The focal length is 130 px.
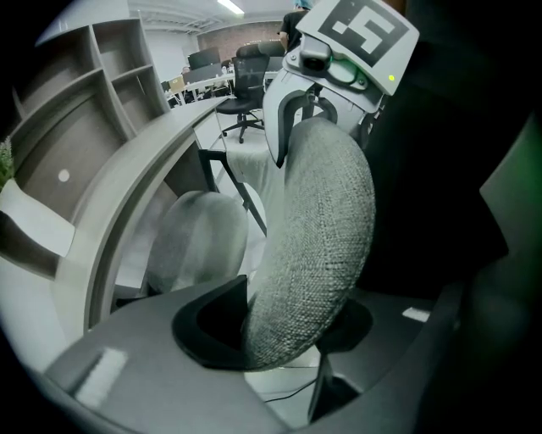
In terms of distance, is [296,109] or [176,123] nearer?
[296,109]

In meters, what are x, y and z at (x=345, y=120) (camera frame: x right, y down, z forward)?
(0.079, -0.100, 0.104)

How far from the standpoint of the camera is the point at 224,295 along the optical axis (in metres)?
0.064

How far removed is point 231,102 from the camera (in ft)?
4.051

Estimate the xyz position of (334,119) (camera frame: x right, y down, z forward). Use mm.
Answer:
(69, -104, 110)

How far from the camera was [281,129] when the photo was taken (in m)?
0.129

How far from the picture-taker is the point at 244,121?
148.4 centimetres

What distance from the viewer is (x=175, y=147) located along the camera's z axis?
31.5cm

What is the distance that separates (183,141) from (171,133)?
62 millimetres

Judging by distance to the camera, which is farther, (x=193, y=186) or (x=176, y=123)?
(x=193, y=186)

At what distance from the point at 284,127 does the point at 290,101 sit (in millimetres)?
30

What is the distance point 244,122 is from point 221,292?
195.9 centimetres

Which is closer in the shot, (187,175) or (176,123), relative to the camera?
(176,123)

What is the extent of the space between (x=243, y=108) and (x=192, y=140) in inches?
45.93

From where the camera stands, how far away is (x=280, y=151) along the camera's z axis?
0.482 feet

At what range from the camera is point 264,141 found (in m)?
1.502

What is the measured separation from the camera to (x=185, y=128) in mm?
296
